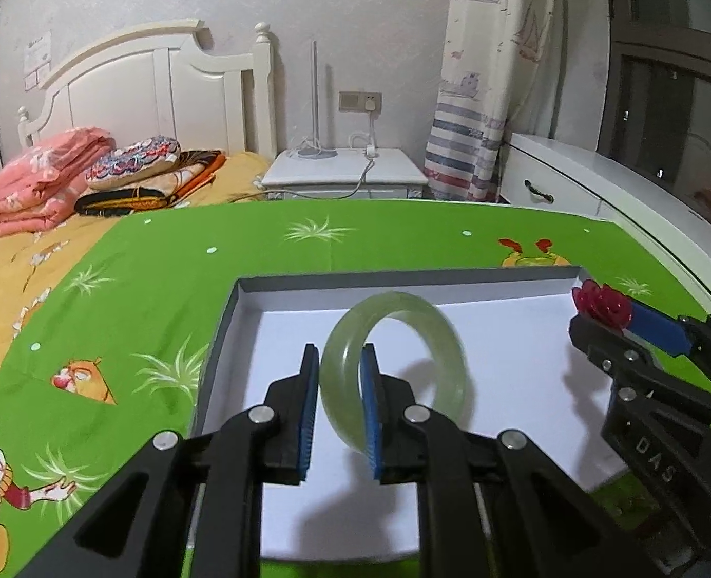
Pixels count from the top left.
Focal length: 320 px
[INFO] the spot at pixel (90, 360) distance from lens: 17.2 centimeters
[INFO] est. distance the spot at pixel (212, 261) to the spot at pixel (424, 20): 129.6 centimeters
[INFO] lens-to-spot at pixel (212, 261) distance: 28.1 centimeters
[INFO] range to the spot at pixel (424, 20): 91.4 centimeters
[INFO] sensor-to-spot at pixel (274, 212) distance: 36.6 centimeters
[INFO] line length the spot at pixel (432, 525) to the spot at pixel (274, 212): 36.5 centimeters
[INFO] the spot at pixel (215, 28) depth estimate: 86.0 centimeters
